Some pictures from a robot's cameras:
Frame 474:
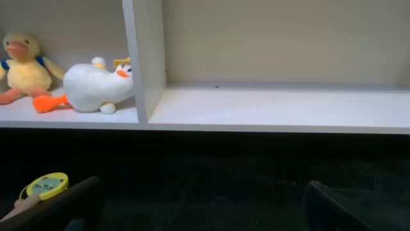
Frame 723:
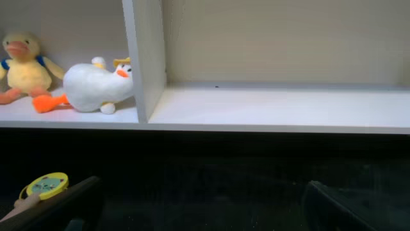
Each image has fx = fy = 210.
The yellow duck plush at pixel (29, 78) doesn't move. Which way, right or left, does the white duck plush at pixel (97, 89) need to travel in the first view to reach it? left
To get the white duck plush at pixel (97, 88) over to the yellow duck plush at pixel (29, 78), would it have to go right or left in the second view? left
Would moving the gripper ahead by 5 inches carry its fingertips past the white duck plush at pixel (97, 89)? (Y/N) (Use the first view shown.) N.
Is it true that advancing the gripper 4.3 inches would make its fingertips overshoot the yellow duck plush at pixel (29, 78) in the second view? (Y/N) N.
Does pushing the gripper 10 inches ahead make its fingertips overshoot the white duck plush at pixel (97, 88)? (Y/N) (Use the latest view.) Y.
